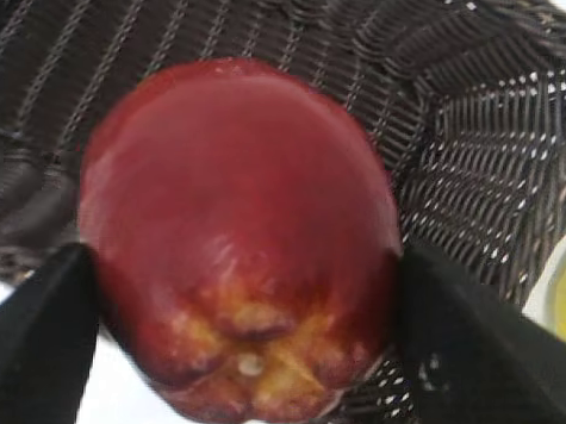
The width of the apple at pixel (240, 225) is 6.0 cm.
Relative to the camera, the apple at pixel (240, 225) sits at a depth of 9.6 cm.
